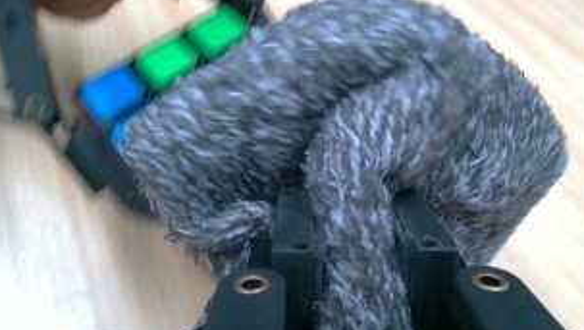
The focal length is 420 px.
lens-to-cube seen at (162, 74) distance	5.0 inches
lens-to-spot at pixel (484, 101) distance	3.8 inches
lens-to-spot at pixel (565, 292) distance	7.7 inches
lens-to-spot at pixel (56, 217) distance	8.0 inches
lens-to-spot at pixel (430, 151) distance	3.6 inches
lens-to-spot at pixel (265, 292) distance	2.6 inches
